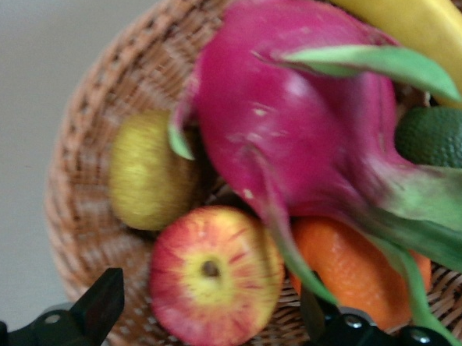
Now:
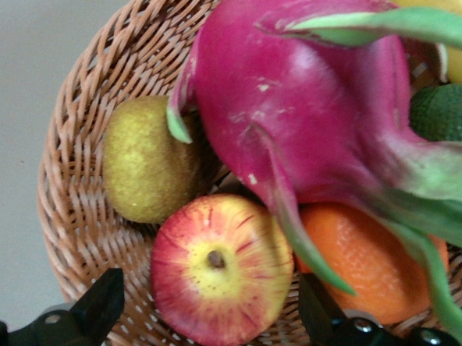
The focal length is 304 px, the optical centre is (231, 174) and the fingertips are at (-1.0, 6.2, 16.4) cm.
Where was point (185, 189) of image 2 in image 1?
[184, 199]
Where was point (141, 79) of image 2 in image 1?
[145, 92]
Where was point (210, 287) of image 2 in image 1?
[203, 295]
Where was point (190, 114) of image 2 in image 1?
[191, 128]
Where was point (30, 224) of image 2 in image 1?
[35, 226]
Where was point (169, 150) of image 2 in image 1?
[170, 163]
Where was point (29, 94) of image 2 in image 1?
[35, 101]
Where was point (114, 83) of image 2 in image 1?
[119, 96]
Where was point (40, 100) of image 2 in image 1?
[46, 108]
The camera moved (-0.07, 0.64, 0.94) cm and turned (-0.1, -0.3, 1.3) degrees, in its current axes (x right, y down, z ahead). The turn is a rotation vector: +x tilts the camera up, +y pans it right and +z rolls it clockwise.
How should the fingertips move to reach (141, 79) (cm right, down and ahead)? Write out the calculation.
Match in image 1: (145, 92)
Lens distortion: small
Without the rotation = (145, 92) rotated by (0.1, 0.3, -1.3) degrees = (145, 94)
Parallax in y = 94 - 79 = 15 px
Pixels from centre = 94 - 174 = -80 px
Depth = (focal length * move down - pixels from centre * move ahead) / parallax = (304 * 0.64 - (-80) * 0.94) / 15 = (194.56 - (-75.2)) / 15 = 269.76 / 15 = 18.0 cm
Right of the camera = (x - centre x) * depth / focal length = (141 - 231) * 18.0 / 304 = -5.3 cm
Down from the camera = (y - centre y) * depth / focal length = (79 - 174) * 18.0 / 304 = -5.6 cm
Offset = (right, down, depth) - fingertips = (-5.3, -5.6, 18.0) - (-1.0, 6.2, 16.4) = (-4.3, -11.8, 1.6) cm
Between the fingers? no
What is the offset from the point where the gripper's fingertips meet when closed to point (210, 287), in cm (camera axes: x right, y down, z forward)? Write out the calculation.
Match in image 1: (203, 295)
Lens distortion: small
Without the rotation = (203, 295) rotated by (0.1, 0.3, -1.3) degrees = (207, 295)
Parallax in y = 295 - 287 = 8 px, too small to triangulate
Depth: about 13.9 cm
Right of the camera = (x - centre x) * depth / focal length = (210 - 231) * 13.9 / 304 = -1.0 cm
Down from the camera = (y - centre y) * depth / focal length = (287 - 174) * 13.9 / 304 = 5.2 cm
Offset = (right, down, depth) - fingertips = (-1.0, 5.2, 13.9) - (-1.0, 6.2, 16.4) = (0.0, -1.0, -2.5) cm
Between the fingers? maybe
